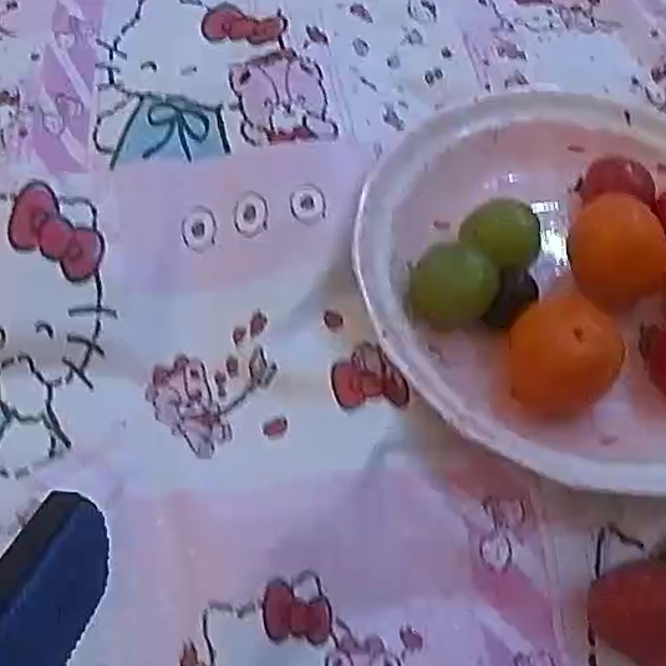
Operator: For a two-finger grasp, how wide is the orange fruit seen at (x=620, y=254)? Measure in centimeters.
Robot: 4.1 cm
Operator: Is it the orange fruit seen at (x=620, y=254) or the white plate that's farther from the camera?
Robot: the white plate
